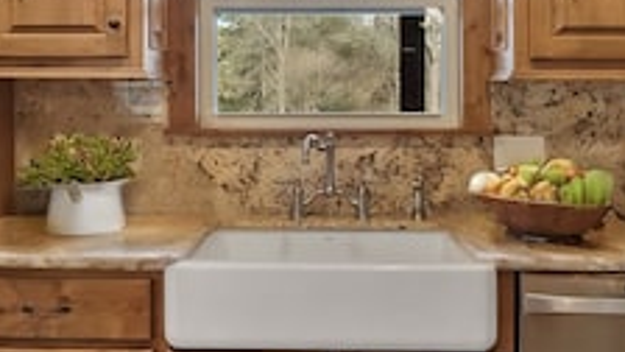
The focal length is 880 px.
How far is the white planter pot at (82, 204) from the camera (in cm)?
255.9
